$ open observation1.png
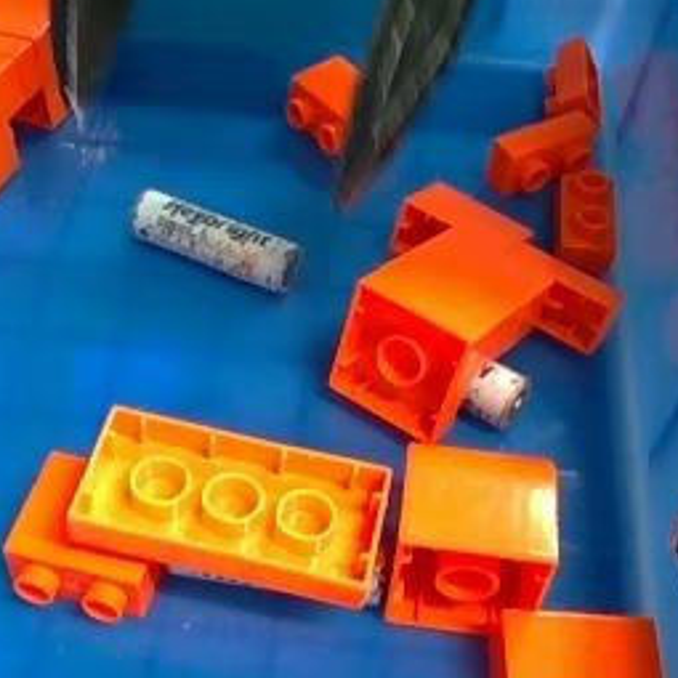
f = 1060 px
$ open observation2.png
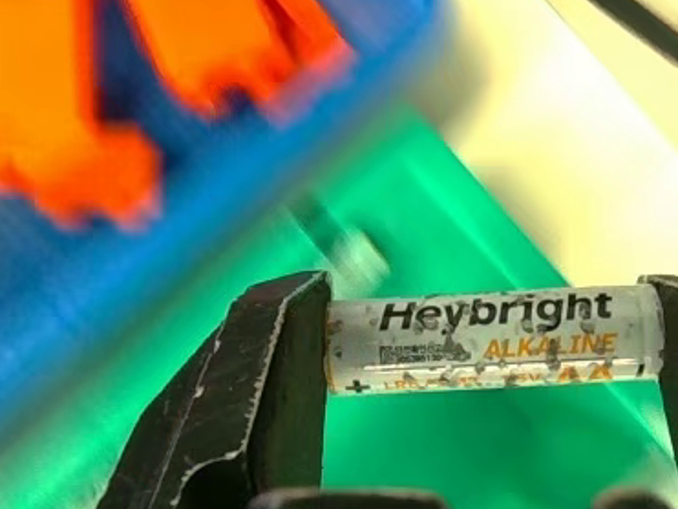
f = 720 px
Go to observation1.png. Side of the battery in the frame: left.
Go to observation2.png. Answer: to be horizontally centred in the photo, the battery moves left.
